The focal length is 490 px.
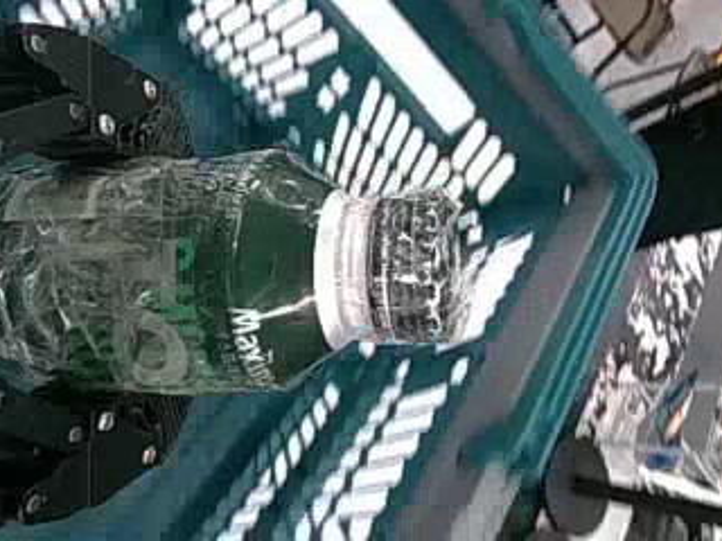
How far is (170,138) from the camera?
0.17 metres

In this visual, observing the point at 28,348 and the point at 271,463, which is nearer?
the point at 28,348

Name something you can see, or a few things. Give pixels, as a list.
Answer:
- white ring (344,271)

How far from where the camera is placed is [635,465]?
1.77 meters

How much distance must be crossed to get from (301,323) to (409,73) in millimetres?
209

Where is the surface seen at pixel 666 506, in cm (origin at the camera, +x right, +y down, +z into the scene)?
(85.5, 66.0, 133.7)

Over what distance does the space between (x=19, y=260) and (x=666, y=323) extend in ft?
8.73

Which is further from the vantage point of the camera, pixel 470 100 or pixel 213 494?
pixel 213 494

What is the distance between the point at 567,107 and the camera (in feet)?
0.77

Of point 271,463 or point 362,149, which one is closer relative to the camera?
point 271,463

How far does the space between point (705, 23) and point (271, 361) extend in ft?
9.15

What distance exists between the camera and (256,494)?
300mm

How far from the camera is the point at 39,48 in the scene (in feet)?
0.39

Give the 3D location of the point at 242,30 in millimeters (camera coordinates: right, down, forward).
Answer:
(-83, -168, 342)

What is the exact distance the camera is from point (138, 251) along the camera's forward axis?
0.14m

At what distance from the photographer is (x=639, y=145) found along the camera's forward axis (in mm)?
243

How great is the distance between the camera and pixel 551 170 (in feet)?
0.91

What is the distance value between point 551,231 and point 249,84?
255mm
